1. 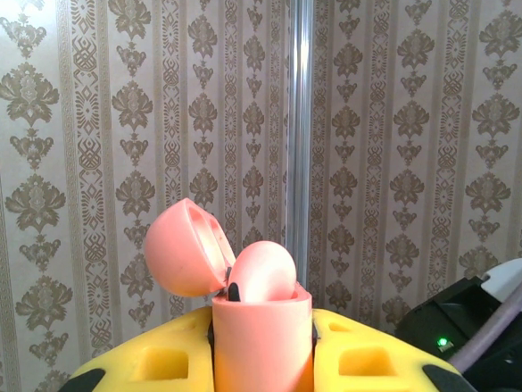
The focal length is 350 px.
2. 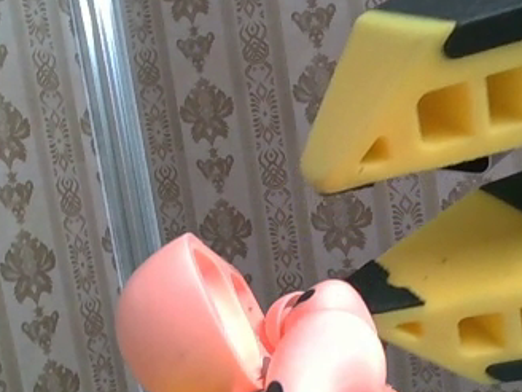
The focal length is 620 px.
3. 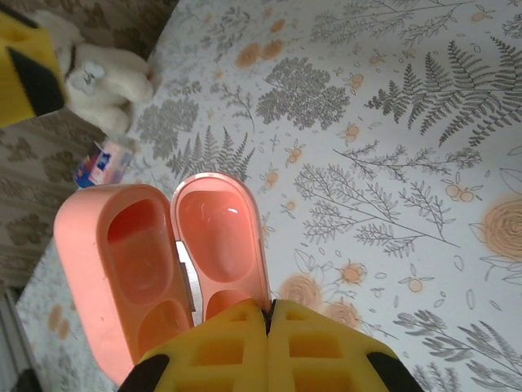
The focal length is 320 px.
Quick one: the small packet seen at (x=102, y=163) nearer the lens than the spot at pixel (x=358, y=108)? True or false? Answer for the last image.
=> false
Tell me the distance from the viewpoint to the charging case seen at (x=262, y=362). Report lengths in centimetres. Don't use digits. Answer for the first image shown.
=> six centimetres
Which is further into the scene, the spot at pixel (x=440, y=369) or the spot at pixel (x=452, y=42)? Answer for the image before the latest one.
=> the spot at pixel (x=440, y=369)
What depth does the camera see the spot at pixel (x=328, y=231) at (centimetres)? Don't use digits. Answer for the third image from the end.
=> eighty-four centimetres
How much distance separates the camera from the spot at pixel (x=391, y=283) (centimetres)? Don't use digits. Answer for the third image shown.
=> twenty-five centimetres
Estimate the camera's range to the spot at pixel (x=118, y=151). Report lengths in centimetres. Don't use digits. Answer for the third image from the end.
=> fifty-two centimetres
